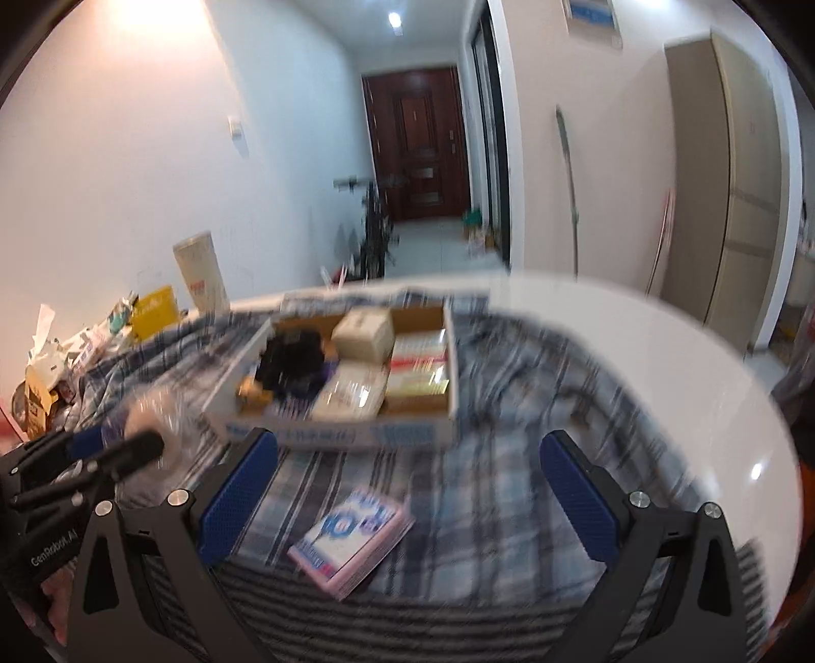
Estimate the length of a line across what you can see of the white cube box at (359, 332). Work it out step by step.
Real size ≈ 6.9 cm
Edge pixels: (334, 329), (394, 338)
Size in the image = √((394 - 334)² + (338 - 329)²) = 61 px
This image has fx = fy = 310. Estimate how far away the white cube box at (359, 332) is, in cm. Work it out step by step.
Distance from the camera = focal length × real size / size in the image = 310 × 6.9 / 61 = 35.1 cm
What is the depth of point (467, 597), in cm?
13.8
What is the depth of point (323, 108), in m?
1.95
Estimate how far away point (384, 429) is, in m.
0.23
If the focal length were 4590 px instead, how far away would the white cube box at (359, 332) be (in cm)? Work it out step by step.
Distance from the camera = focal length × real size / size in the image = 4590 × 6.9 / 61 = 519.2 cm
